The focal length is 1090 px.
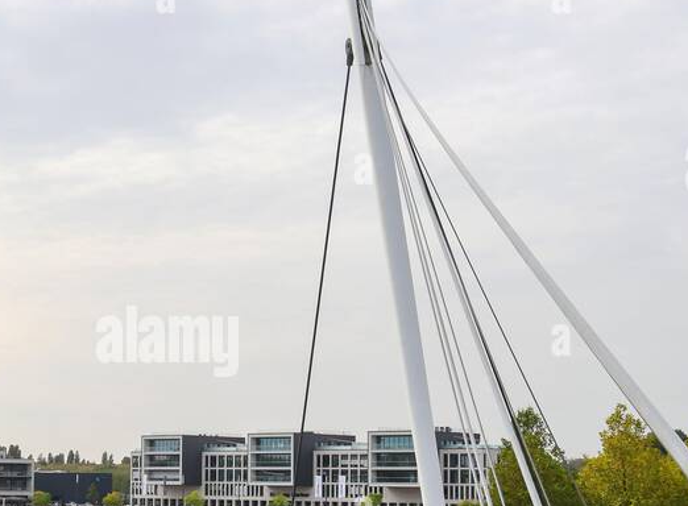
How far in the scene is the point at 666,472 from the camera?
140 ft

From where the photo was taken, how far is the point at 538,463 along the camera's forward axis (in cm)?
4458

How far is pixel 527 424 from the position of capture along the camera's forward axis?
163 feet

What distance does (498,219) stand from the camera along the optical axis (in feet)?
30.2

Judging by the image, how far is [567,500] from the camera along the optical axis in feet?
141

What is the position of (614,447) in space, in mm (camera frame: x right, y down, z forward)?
(10559, 7770, 44481)

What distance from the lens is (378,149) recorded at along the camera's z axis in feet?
35.6

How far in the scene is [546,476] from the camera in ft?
144

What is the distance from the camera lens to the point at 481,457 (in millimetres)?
10712

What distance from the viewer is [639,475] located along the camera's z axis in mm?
42608
